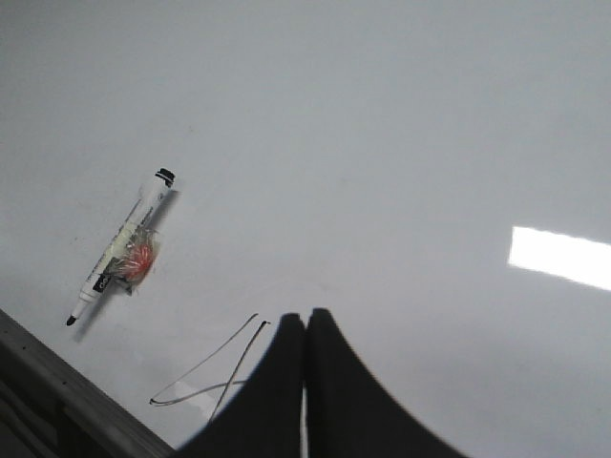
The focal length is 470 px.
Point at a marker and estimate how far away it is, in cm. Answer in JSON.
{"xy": [156, 188], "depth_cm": 38.9}
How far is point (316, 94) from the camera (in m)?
0.391
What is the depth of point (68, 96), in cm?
55.5
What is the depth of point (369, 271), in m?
0.300
